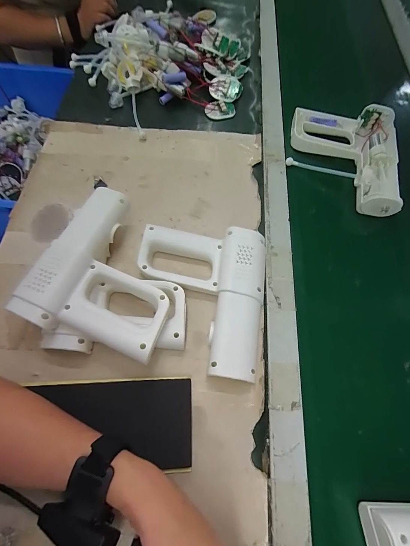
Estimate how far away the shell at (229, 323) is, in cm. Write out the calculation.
Edges: (231, 226), (231, 379)
Real size ≈ 20.6 cm
Apparent size = 379 - 226 = 153 px
Focal length ≈ 270 px
Distance from the camera = focal length × real size / apparent size = 270 × 20.6 / 153 = 36.4 cm
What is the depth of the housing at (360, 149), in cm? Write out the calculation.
Edges: (373, 103), (373, 217)
Real size ≈ 19.6 cm
Apparent size = 217 - 103 = 114 px
Distance from the camera = focal length × real size / apparent size = 270 × 19.6 / 114 = 46.4 cm
